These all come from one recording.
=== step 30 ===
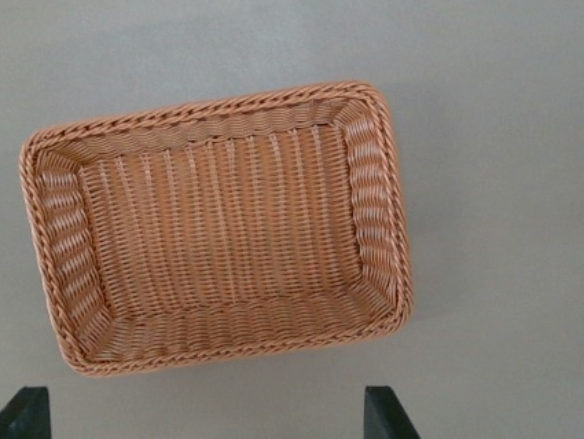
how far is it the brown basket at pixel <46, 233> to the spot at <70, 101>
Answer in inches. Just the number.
5.5
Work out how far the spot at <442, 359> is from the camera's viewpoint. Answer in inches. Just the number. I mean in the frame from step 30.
23.7
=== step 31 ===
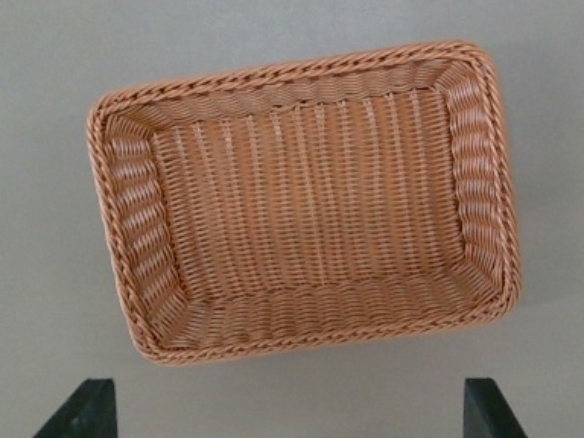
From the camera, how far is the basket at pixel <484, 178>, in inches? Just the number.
19.7
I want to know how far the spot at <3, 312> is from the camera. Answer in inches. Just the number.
23.9
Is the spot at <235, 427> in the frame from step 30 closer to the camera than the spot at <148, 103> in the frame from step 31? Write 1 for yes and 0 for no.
0
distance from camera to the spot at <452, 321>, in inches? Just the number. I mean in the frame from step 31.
20.1
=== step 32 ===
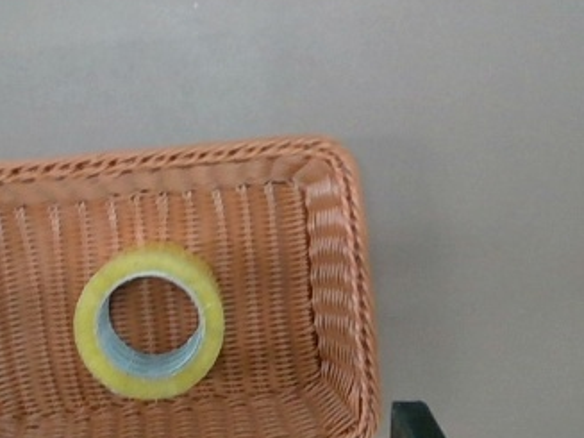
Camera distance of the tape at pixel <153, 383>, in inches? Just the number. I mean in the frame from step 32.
20.8
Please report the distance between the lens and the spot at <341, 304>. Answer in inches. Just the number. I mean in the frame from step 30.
21.7
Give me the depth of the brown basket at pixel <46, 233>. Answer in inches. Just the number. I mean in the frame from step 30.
19.0
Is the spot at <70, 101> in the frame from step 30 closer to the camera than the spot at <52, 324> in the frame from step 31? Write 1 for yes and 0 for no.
1
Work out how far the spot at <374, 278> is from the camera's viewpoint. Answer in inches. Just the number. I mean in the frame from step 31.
22.3
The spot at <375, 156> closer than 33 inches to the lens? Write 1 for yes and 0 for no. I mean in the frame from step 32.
1
